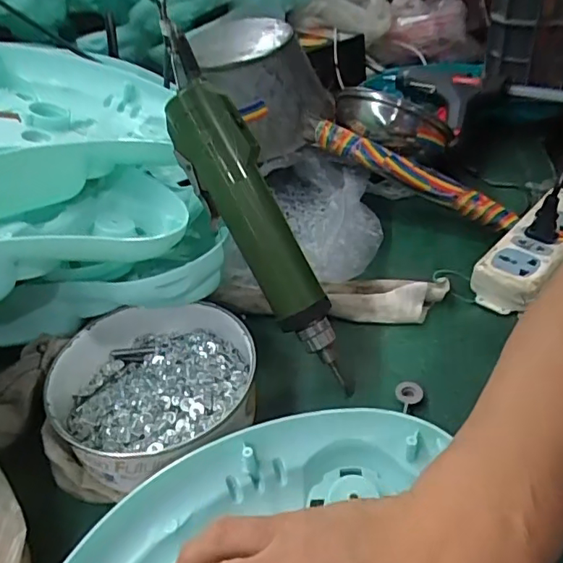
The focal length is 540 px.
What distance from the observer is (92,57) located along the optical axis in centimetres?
45.7

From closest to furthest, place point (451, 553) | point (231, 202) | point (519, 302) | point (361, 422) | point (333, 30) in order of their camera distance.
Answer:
point (451, 553) < point (361, 422) < point (231, 202) < point (519, 302) < point (333, 30)

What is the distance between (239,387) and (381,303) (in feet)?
0.507

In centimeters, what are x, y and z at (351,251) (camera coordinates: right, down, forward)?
(6.3, -2.7, 48.5)

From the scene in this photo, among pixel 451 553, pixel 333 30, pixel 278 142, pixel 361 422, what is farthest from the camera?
pixel 333 30

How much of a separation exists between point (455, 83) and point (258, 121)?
0.726ft

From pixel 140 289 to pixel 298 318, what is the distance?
0.364 ft

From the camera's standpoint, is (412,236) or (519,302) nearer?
(519,302)

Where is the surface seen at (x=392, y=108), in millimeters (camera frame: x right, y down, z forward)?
(103, -161, 502)

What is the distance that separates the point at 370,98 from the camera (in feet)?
1.638

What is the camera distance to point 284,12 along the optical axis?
547 millimetres

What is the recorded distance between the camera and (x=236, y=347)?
0.412 meters

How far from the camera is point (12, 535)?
0.285 meters

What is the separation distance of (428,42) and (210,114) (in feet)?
1.230

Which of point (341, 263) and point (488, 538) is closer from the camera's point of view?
point (488, 538)

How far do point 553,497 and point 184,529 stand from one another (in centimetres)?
18.9

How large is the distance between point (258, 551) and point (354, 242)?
0.323 m

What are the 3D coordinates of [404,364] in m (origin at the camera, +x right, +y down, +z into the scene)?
(0.097, 0.065, 0.426)

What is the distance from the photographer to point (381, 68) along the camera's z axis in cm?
64.5

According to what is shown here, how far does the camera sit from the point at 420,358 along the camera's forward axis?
16.86 inches

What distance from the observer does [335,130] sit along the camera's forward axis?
516 millimetres

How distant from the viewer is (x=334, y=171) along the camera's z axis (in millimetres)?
546

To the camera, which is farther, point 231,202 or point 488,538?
point 231,202
